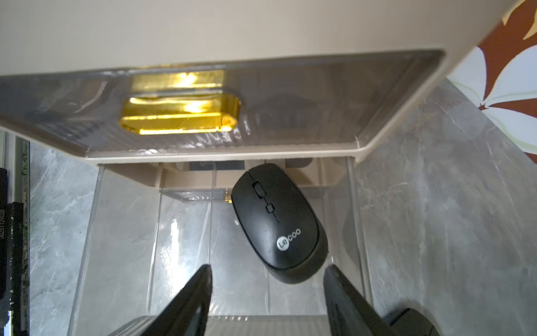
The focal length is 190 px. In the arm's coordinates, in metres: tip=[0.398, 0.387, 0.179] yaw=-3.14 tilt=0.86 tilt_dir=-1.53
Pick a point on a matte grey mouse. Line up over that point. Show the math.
Matte grey mouse: at (282, 226)
Where the gripper would land: (271, 266)
Gap right in the picture ≈ 0.009 m
Gap up in the picture ≈ 0.027 m
Picture right, in the arm's axes = (cos(yaw), sin(yaw)) = (cos(-3.14), sin(-3.14)) = (-1.000, -0.002)
Picture up, in the arm's axes = (-sin(yaw), cos(yaw)) = (0.002, -1.000)
Move = gap right × picture right + gap up × picture up = 0.009 × (-1.000, -0.002) + 0.027 × (0.002, -1.000) = (-0.009, -0.027) m
Target = tip + move = (0.398, 0.387) + (-0.009, -0.027) = (0.389, 0.360) m
Distance to move = √((-0.009)² + (-0.027)²) = 0.028 m
Lined up before the move (within 0.02 m)? 0.028 ≥ 0.02, so no
